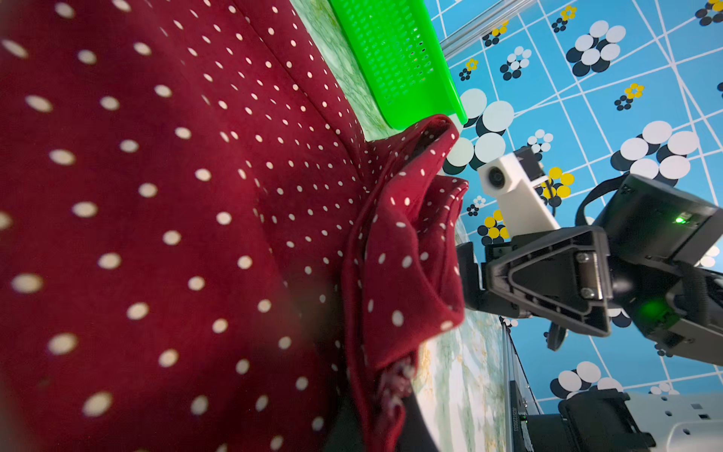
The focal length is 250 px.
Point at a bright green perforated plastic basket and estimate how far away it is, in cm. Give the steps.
Location: (388, 27)
Endpoints: (364, 74), (439, 44)
Apparent size = √((439 − 364)² + (74 − 44)²) = 81 px
Actual size ≈ 10.0 cm
Depth = focal length × actual size ÷ apparent size = 250 × 10.0 ÷ 81 = 30.9 cm
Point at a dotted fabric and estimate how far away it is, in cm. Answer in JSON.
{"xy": [194, 300], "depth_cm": 6.1}
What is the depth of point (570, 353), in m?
0.575
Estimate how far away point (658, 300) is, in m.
0.225
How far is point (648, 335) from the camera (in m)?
0.225
